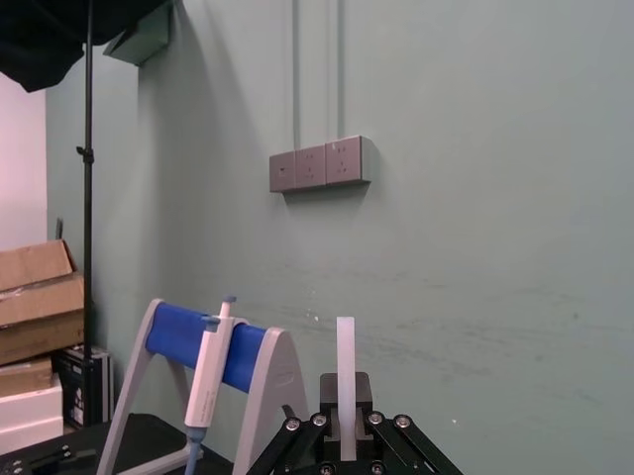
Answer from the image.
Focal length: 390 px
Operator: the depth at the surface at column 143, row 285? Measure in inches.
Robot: That's 56.2 in.
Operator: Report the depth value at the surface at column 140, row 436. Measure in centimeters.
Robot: Roughly 71.5 cm from the viewpoint.
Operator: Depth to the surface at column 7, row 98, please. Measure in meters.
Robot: 2.119 m or so.
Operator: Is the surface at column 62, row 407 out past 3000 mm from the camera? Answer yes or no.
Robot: No
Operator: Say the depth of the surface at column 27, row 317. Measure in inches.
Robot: Around 59.1 in.
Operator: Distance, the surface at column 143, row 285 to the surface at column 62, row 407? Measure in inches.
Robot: It's about 26.4 in.
